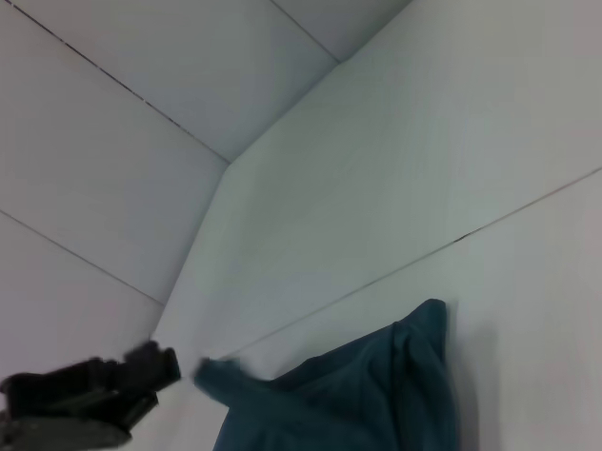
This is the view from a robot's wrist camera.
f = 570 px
What's the spatial distance between the shirt at pixel [358, 396] and point [145, 75], in cm? 92.7 centimeters
Which lies at a shorter distance from the camera: the shirt at pixel [358, 396] or point [123, 165]? the shirt at pixel [358, 396]
Need to know the nearer one: point [449, 46] or point [145, 75]. point [449, 46]
Please compare point [131, 33] and point [548, 152] and say which is nearer to the camera. point [548, 152]
